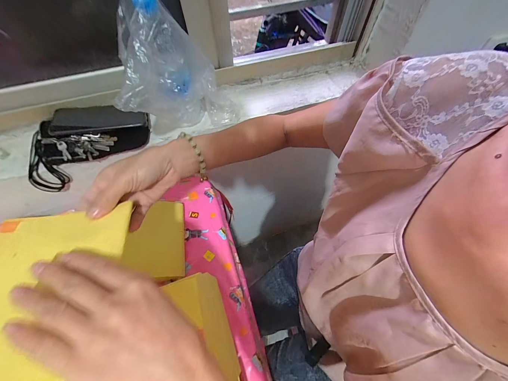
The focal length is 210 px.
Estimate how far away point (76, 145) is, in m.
0.412
